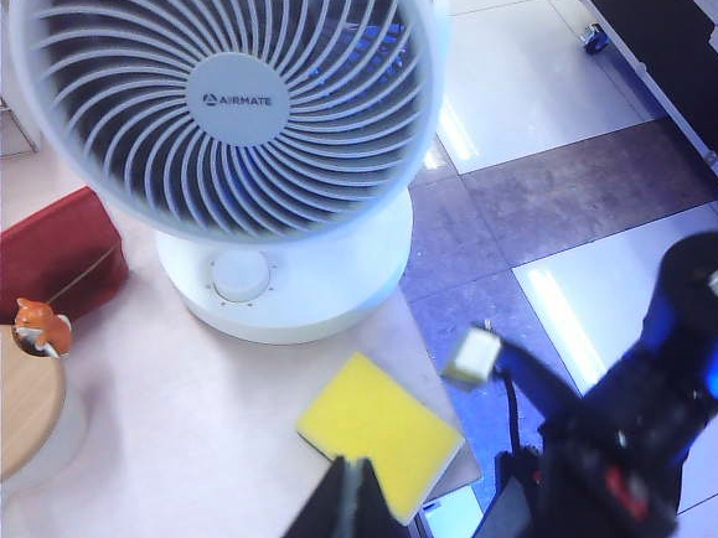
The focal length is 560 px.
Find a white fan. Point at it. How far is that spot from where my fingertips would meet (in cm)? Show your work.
Where the fingertips would meet: at (352, 467), depth ≈ 9.5 cm
White fan: at (236, 105), depth ≈ 26.1 cm
Forward = object depth − fingertip depth = 26.1 − 9.5 = 16.6 cm
Right of the fingertips ≈ -7.0 cm
Down from the fingertips ≈ -10.1 cm
Total distance = √(forward² + right² + down²) = √(16.6² + (-7.0)² + (-10.1)²) = 20.7 cm
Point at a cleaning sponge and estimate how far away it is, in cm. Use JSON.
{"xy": [377, 433], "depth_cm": 39.0}
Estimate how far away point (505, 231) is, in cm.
143.4
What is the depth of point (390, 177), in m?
0.300
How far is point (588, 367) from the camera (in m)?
1.261
